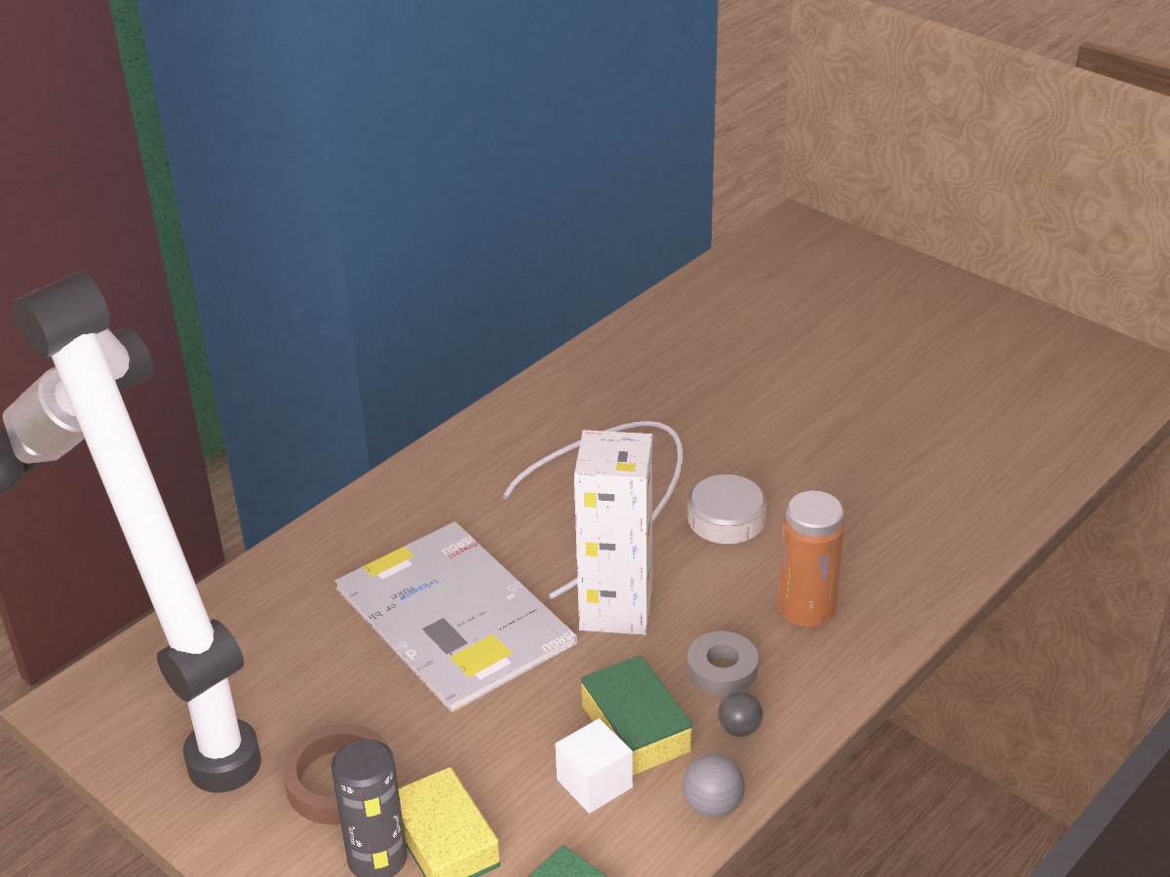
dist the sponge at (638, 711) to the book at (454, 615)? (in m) 0.25 m
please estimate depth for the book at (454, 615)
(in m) 1.74 m
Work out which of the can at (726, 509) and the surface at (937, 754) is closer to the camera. the can at (726, 509)
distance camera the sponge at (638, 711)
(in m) 1.59 m
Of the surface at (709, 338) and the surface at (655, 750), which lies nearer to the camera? the surface at (655, 750)
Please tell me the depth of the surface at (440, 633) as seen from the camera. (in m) 1.72 m
